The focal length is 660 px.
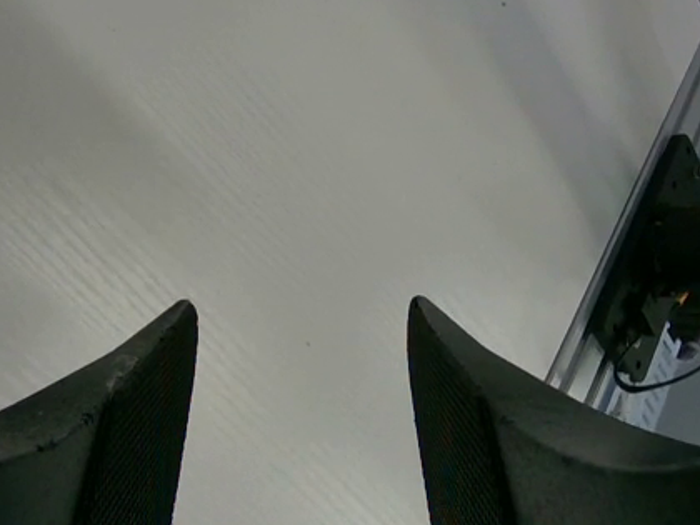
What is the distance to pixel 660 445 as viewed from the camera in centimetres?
7.3

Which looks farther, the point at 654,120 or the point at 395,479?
the point at 654,120

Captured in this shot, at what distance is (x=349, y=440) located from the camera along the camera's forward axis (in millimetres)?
317

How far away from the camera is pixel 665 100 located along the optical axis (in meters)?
0.542

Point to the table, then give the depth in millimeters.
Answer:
(260,92), 282 millimeters

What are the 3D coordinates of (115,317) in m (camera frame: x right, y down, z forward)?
(-0.088, 0.021, 0.240)

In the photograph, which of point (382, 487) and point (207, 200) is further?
point (382, 487)

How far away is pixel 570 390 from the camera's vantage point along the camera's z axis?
1.446ft

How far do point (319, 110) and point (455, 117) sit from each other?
0.099 m

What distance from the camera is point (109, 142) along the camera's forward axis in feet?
0.778

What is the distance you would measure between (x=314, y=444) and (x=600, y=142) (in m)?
0.309

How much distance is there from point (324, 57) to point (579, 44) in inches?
9.21

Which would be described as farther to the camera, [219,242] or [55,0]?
[219,242]

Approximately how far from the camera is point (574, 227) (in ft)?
1.471

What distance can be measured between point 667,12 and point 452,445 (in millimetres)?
560

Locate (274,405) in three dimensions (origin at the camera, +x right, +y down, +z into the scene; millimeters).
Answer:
(-34, 62, 288)

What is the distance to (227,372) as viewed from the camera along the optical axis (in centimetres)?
27.2

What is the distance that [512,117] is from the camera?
404mm
